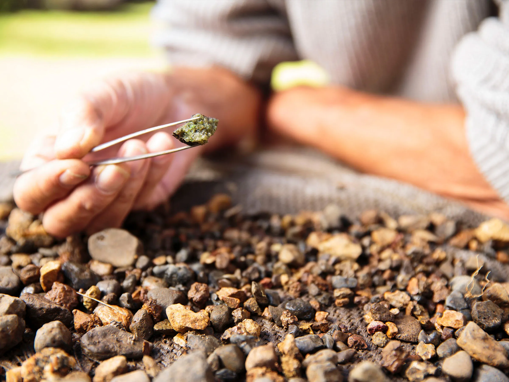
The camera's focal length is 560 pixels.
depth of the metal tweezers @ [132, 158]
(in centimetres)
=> 31.9 centimetres
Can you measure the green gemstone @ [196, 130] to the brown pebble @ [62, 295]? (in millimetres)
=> 114 millimetres
